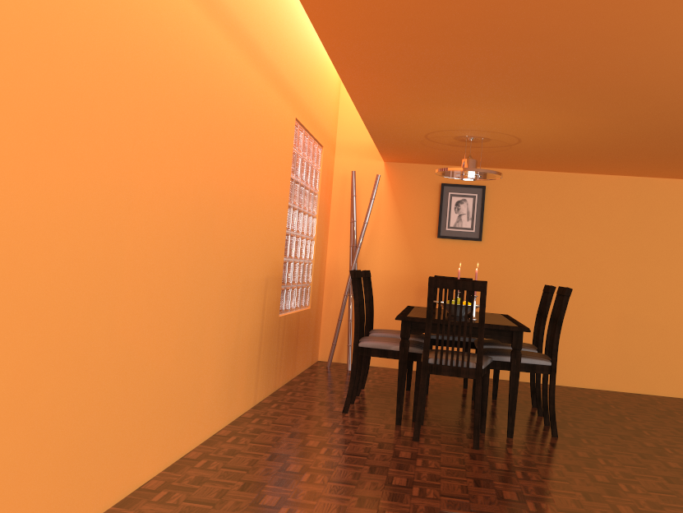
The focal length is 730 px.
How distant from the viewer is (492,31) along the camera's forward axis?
265 cm

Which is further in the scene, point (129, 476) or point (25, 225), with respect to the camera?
point (129, 476)

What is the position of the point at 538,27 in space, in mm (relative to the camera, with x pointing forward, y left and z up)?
(2574, -697, 809)

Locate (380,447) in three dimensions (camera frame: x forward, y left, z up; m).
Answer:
(3.37, -0.18, -0.88)

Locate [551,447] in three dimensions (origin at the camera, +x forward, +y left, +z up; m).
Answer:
(3.67, -1.05, -0.95)

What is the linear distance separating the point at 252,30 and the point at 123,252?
1.62 meters

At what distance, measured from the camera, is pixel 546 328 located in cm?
592

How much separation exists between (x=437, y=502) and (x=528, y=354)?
1.56 meters

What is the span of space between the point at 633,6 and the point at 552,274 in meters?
3.80

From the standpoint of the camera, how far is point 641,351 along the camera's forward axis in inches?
229

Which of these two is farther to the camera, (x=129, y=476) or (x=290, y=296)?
(x=290, y=296)

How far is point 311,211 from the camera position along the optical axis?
5.35 metres

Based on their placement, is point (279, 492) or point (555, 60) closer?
point (279, 492)

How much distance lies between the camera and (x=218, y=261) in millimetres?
3196

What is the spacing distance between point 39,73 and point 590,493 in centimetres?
250

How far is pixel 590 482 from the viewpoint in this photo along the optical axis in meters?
3.09

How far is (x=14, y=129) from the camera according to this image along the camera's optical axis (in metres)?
1.62

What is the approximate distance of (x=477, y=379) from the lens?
11.6 ft

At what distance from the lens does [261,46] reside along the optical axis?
3615 mm

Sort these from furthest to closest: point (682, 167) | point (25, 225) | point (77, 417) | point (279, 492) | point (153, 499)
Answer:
point (682, 167), point (279, 492), point (153, 499), point (77, 417), point (25, 225)

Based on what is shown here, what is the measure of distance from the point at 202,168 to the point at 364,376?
244 centimetres

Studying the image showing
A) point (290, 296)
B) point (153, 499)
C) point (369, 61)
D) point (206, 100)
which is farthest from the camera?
point (290, 296)

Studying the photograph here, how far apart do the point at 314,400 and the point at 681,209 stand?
3.42 meters
